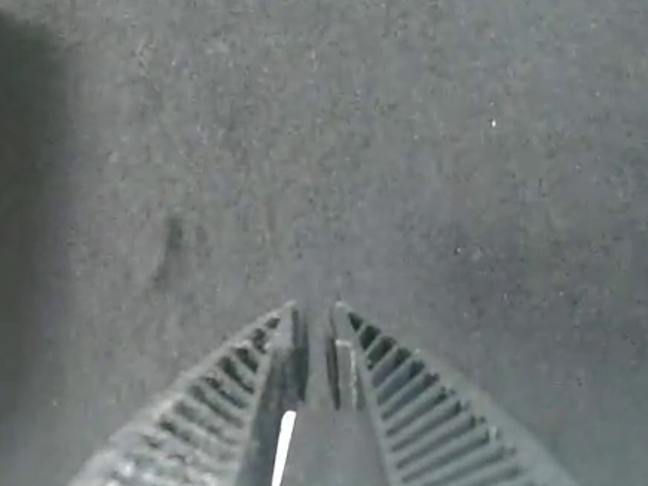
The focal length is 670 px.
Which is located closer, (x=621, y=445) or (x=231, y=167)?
(x=621, y=445)

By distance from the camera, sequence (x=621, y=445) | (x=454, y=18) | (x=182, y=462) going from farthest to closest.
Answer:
(x=454, y=18) → (x=621, y=445) → (x=182, y=462)

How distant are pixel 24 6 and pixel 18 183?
0.06 m

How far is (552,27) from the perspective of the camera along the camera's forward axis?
0.615 ft

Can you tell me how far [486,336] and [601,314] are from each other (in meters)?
0.03

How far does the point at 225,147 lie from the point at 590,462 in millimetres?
129

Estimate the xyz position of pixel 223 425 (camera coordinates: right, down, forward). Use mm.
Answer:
(-15, 27, 102)

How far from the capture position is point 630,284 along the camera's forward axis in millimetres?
173

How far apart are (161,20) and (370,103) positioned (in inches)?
2.65

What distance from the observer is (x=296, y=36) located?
0.645 ft

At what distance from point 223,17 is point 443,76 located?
6.7 cm

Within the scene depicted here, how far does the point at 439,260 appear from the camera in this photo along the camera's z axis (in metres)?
0.18

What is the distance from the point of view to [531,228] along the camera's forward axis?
0.587 ft

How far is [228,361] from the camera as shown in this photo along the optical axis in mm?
119

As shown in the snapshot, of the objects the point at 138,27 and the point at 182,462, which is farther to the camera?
the point at 138,27

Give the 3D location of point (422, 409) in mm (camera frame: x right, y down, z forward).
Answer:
(15, 26, 104)

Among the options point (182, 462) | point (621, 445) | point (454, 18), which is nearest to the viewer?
point (182, 462)

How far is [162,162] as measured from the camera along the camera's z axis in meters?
0.20

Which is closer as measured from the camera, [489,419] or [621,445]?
[489,419]

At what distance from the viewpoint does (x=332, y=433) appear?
0.547 feet

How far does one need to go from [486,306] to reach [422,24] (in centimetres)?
8.3

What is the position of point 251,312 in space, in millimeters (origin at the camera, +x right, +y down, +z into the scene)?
(-20, 19, 185)

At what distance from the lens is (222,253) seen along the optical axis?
18.9cm
